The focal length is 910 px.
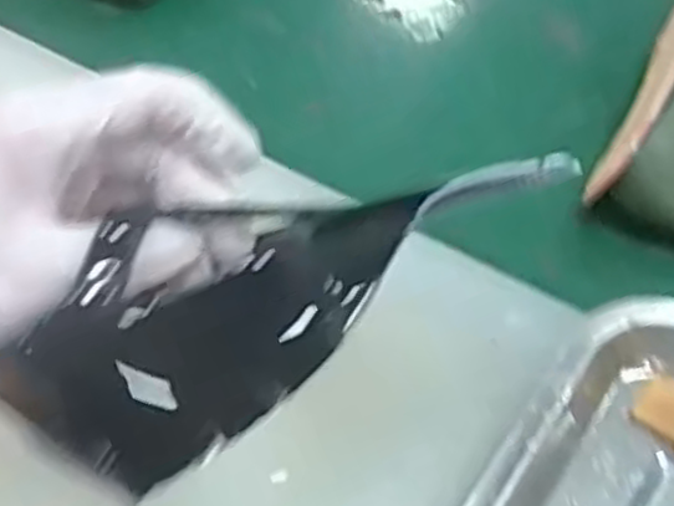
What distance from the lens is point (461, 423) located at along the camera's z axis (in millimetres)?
353

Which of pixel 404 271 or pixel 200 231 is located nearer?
pixel 200 231

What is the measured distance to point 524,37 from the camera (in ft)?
1.75

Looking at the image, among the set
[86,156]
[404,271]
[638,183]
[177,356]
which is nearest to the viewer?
[177,356]

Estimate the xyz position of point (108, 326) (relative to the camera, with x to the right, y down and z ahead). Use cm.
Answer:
(-6.3, 2.0, 25.0)

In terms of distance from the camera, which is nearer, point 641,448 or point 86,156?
point 86,156

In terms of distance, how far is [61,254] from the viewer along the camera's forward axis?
257 millimetres

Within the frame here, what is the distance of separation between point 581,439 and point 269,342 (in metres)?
0.16

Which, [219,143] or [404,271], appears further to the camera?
[404,271]

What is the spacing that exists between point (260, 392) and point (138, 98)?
0.325 ft

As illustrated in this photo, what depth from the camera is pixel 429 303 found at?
1.215ft

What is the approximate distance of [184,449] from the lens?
0.24 m

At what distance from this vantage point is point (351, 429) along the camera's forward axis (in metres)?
0.35

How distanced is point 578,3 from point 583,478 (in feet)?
1.07

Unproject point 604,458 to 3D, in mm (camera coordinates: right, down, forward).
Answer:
(103, 79, 343)

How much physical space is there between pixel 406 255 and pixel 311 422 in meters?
0.08

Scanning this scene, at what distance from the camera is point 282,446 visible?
349 mm

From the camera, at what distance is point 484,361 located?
14.42 inches

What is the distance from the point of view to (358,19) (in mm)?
556

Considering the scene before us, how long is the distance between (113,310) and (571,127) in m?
0.32

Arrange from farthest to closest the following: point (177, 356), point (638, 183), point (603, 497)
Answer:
point (638, 183)
point (603, 497)
point (177, 356)

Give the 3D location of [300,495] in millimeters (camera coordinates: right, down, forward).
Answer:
(-14, 93, 342)

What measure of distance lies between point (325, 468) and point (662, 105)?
237 millimetres
